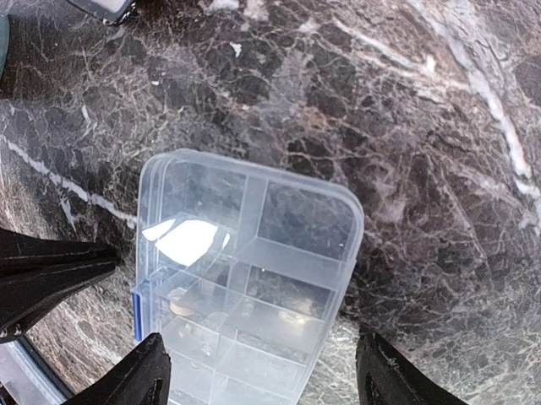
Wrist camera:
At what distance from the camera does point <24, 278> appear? About 8.2 centimeters
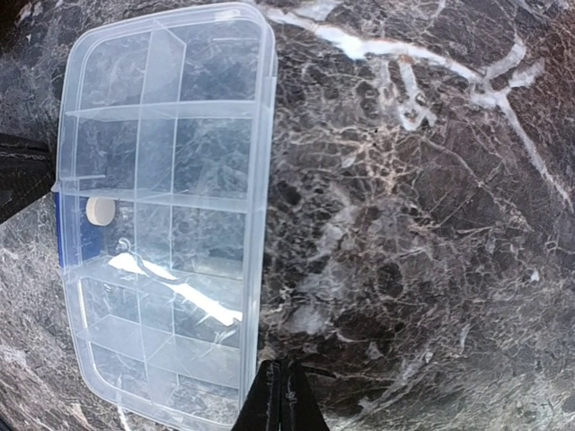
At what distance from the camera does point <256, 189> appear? About 8.7 centimeters
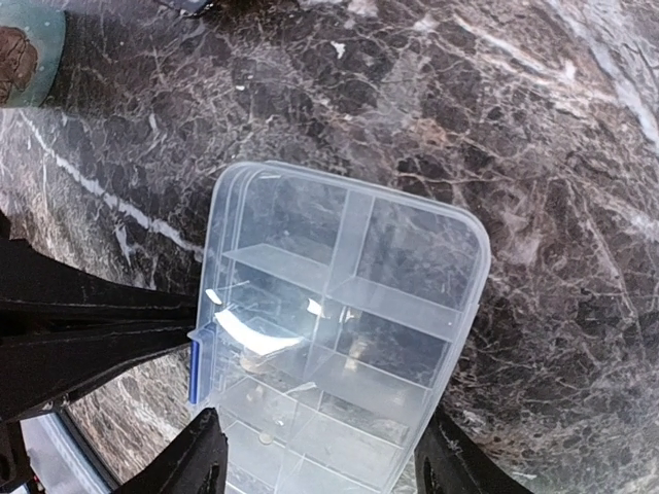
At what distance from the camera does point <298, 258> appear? About 10.0 centimeters
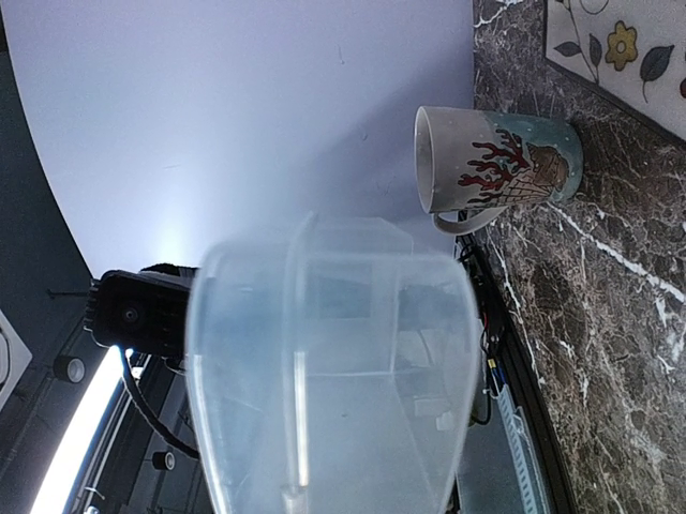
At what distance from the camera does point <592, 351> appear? About 25.3 centimeters
